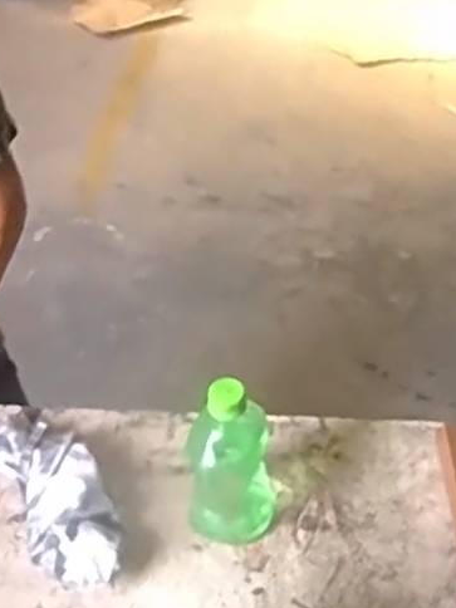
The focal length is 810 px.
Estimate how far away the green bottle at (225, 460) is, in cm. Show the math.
Edges: (225, 376), (235, 545)
Real span ~ 15.2 cm
Apparent span = sqrt((235 - 225)**2 + (545 - 376)**2) = 169 px
Distance = focal length * real span / apparent span = 810 * 15.2 / 169 = 72.9 cm
